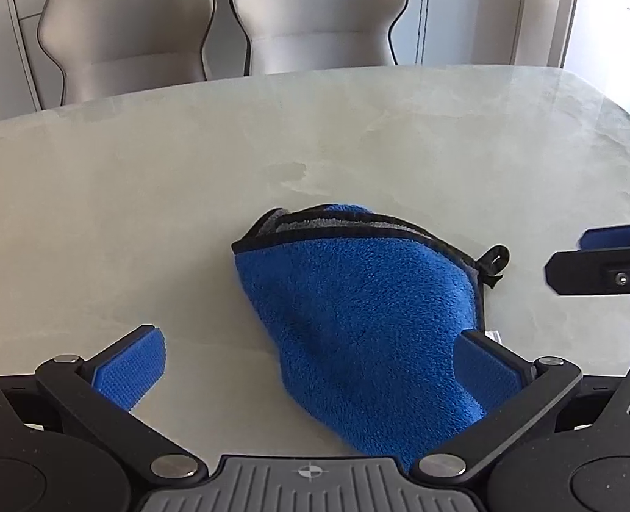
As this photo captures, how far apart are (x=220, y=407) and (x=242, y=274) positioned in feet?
0.329

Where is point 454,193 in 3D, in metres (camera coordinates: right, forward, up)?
(0.125, 0.392, 0.055)

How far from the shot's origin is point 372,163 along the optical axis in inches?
16.69

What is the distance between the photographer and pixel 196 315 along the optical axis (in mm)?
293

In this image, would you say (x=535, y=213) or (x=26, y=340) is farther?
(x=535, y=213)

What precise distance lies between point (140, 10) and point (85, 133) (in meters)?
0.666

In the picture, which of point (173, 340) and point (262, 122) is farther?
point (262, 122)

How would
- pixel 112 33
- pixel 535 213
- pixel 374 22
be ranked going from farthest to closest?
pixel 374 22 → pixel 112 33 → pixel 535 213

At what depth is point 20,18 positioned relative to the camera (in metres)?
1.016

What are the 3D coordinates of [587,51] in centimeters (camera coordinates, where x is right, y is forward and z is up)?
(91.5, 120.6, 65.9)

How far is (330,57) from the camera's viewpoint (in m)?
1.128

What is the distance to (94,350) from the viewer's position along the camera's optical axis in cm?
26.8

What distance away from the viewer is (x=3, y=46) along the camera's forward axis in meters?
1.051

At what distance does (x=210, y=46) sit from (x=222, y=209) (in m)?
0.938

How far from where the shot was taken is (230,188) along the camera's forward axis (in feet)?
1.288

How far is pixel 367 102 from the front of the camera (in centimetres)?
51.9

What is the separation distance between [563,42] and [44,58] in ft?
5.395
